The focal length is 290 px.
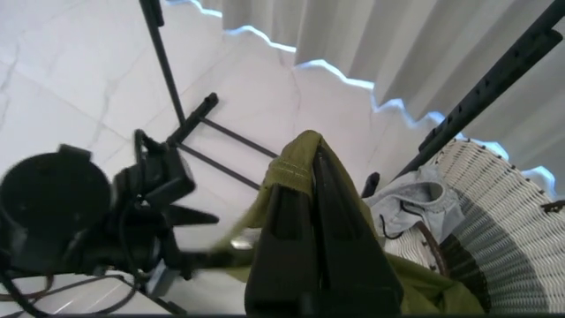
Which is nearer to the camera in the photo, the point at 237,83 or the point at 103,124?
the point at 103,124

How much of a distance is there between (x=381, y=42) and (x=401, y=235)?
2.889ft

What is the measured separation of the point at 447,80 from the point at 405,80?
157 mm

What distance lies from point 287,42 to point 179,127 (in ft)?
2.271

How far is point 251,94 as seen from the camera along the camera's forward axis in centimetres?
124.0

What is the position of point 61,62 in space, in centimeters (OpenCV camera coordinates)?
(-93.9, -41.6, 122.0)

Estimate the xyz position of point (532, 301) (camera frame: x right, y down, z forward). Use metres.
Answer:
(0.554, 0.312, 0.615)

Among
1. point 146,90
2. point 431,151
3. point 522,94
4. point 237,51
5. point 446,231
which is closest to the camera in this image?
point 446,231

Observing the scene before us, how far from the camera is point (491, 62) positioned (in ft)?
3.172

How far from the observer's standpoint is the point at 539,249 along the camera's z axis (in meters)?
0.603

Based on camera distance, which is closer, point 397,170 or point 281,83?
point 397,170

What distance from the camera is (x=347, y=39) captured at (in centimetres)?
121.0

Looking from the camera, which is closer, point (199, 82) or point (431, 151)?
point (431, 151)

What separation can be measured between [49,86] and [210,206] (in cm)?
85.5

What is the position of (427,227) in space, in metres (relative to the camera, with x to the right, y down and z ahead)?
(0.254, 0.118, 0.486)

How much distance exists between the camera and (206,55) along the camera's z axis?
1337 mm

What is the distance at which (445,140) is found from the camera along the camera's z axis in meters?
0.553

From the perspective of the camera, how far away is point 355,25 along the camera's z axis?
114.4 cm

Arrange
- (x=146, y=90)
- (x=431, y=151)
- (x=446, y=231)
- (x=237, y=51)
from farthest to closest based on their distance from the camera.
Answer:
(x=237, y=51) > (x=146, y=90) > (x=431, y=151) > (x=446, y=231)

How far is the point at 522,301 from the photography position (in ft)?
2.097

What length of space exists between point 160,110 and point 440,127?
997 mm

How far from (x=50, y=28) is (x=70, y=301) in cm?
131.4

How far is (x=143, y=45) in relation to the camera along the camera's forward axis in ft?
4.351
